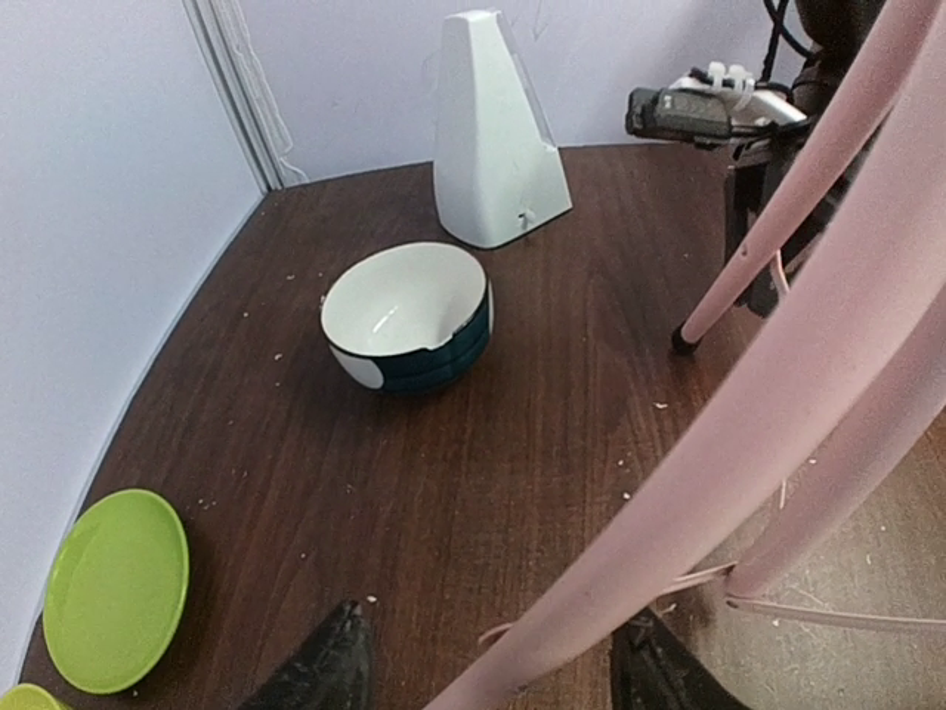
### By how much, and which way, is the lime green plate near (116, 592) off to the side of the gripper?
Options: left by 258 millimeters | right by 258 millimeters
left by 258 millimeters

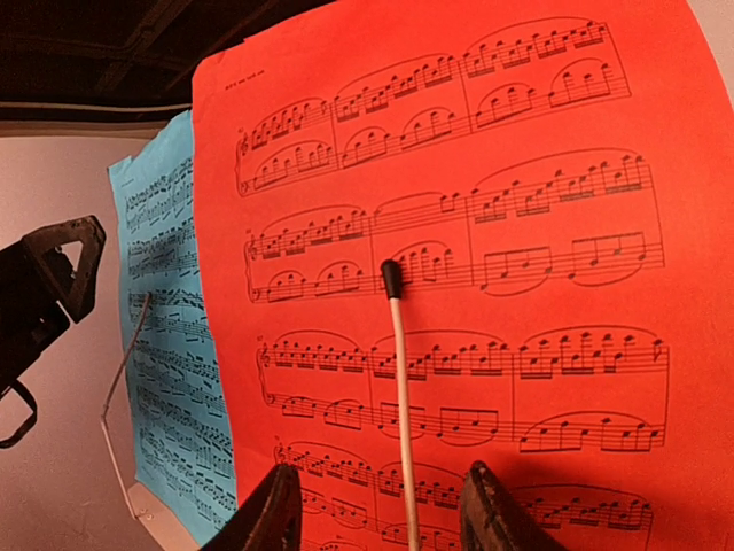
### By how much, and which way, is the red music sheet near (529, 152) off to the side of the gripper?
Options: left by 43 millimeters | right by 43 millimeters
right by 43 millimeters

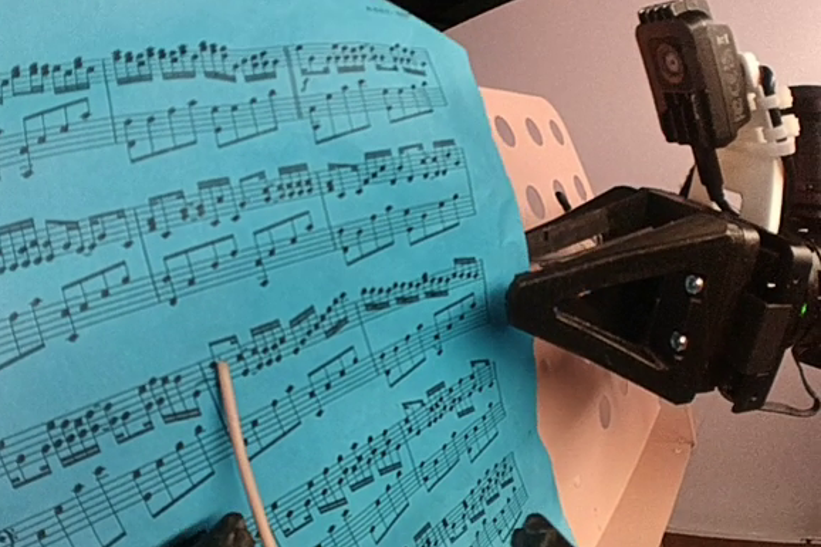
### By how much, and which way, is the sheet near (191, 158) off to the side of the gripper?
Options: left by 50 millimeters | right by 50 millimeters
left by 50 millimeters

